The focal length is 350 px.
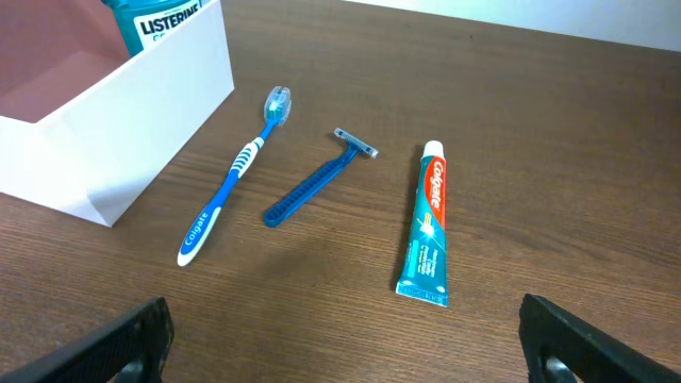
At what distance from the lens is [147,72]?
9.37 inches

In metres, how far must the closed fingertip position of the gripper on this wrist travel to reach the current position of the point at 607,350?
0.060

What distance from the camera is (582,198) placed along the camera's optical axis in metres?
0.307

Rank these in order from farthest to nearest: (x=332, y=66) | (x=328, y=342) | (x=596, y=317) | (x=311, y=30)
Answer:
(x=311, y=30) > (x=332, y=66) > (x=596, y=317) > (x=328, y=342)

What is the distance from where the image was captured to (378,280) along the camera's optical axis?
0.239 metres

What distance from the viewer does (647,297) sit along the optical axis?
247 millimetres

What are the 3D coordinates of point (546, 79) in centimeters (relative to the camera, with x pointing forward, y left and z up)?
(44.1, -26.9, 14.3)

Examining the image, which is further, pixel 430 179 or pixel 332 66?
pixel 332 66

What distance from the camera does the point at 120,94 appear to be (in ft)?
0.727

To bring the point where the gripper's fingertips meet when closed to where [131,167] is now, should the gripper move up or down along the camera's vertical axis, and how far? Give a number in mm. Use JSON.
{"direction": "up", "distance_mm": 51}

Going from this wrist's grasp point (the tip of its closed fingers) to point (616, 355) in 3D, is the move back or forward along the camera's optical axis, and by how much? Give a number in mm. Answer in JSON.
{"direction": "back", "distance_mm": 31}

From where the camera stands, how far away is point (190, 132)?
0.315 m

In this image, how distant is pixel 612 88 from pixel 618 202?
218 mm

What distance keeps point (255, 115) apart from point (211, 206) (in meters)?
0.127

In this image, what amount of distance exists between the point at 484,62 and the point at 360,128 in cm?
23.3

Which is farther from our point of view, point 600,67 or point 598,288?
point 600,67

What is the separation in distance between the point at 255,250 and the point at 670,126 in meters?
0.481

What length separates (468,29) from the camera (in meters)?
0.523

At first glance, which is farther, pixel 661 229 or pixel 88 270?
pixel 661 229

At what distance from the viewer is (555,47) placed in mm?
505

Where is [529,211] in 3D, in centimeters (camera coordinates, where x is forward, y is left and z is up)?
(29.1, -16.3, -1.8)

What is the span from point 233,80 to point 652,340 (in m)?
0.422

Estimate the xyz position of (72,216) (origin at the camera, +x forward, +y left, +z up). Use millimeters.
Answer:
(252, 195, -19)

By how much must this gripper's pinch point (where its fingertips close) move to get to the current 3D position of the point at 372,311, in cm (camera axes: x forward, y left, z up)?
(12.9, -2.3, -4.4)

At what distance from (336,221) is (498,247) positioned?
12.6 centimetres

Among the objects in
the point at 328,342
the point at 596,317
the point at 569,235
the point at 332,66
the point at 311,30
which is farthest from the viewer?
the point at 311,30

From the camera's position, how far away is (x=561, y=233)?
27.9cm
